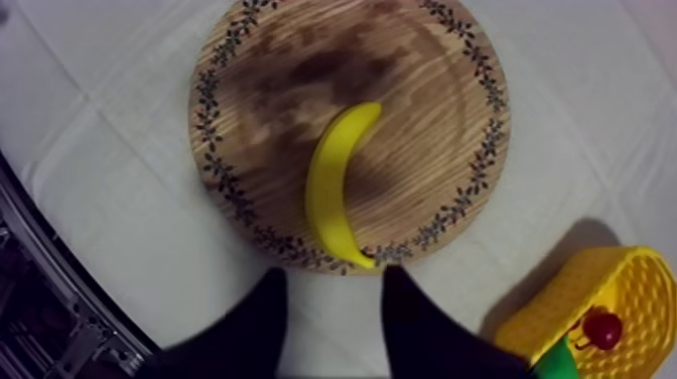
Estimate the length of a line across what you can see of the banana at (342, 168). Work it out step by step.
Real size ~ 12.4 cm
Opposite edges: (338, 258), (345, 111)
Apparent size = sqrt((345 - 338)**2 + (258 - 111)**2) = 147 px
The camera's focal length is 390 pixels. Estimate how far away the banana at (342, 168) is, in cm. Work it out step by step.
Distance from the camera = focal length * real size / apparent size = 390 * 12.4 / 147 = 32.9 cm
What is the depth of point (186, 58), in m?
0.34
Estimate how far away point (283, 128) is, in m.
0.35
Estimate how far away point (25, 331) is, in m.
0.33
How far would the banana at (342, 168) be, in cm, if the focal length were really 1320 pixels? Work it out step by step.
Distance from the camera = focal length * real size / apparent size = 1320 * 12.4 / 147 = 111.3 cm
